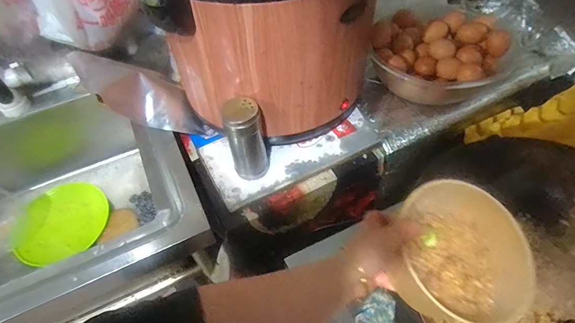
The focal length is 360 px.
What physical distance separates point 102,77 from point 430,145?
0.656m

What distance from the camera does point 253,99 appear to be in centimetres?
59.5

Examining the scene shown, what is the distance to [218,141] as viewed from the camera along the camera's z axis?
0.726 metres

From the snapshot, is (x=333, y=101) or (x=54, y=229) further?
(x=54, y=229)

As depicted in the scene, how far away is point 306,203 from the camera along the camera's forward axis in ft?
2.298

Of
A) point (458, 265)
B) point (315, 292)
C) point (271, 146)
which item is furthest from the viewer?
point (271, 146)

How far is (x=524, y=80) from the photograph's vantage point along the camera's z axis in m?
0.816

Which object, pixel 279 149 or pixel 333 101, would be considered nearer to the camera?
pixel 333 101

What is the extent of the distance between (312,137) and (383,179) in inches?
7.17

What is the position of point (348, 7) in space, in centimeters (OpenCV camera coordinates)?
(8.9, -22.5, 52.4)

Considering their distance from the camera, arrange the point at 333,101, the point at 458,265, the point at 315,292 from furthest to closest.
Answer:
the point at 333,101
the point at 458,265
the point at 315,292

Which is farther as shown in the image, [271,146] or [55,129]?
[55,129]

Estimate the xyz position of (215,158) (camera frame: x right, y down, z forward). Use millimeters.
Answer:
(-145, -5, 705)

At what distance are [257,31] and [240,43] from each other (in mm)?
35

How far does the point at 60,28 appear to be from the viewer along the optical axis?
0.639 m

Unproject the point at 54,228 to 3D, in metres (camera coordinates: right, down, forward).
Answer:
(-0.600, 0.172, 0.891)

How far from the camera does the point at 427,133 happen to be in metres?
0.743

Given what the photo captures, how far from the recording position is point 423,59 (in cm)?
75.6

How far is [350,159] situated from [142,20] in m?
0.566

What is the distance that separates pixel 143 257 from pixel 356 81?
1.569 feet

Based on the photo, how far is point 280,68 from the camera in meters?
0.548

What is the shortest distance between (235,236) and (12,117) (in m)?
0.590

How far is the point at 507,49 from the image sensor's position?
0.734 m
